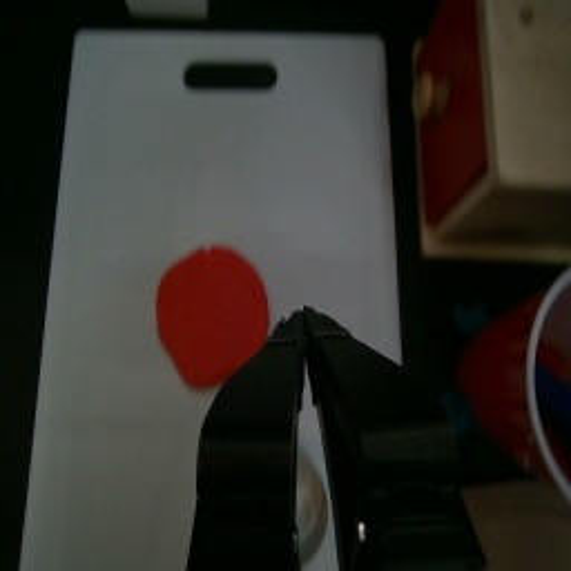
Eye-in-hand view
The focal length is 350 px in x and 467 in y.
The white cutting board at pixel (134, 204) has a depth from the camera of 11.3in.
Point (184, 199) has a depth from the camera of 11.3in.
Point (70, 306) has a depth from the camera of 10.7in.
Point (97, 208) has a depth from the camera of 11.2in.
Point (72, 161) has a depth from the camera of 11.5in.
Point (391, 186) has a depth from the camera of 11.5in.
